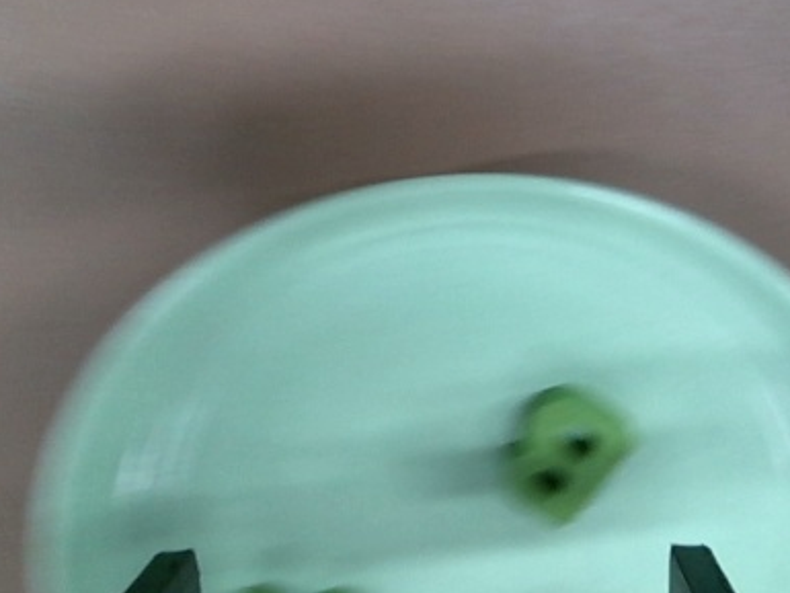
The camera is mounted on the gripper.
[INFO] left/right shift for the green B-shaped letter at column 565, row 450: Right 2.9 centimetres
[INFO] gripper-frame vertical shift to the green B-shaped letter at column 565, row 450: Up 1.5 centimetres
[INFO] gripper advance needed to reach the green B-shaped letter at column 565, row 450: 2.4 centimetres
